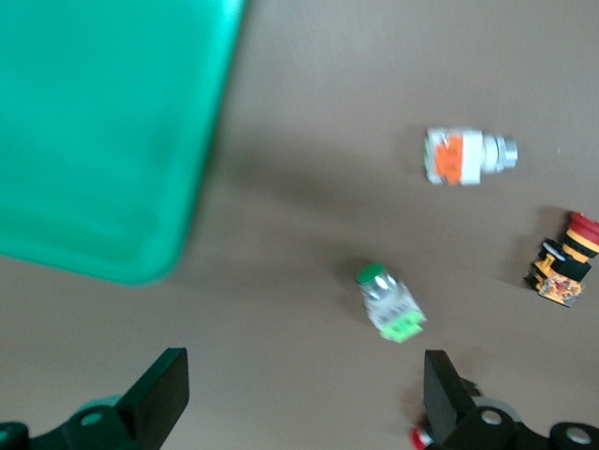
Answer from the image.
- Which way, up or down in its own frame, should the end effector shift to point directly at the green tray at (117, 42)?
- Up.
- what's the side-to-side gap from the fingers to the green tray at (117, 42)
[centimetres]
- Left 13.7 centimetres.
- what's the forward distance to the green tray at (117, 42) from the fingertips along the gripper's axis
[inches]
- About 4.8 inches.
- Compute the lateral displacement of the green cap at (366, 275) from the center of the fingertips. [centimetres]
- Right 3.8 centimetres.
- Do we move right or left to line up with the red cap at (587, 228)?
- Right.
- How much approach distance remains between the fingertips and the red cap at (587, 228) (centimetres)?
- About 16.2 centimetres.
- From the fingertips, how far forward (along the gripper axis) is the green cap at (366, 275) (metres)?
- About 0.166 metres.
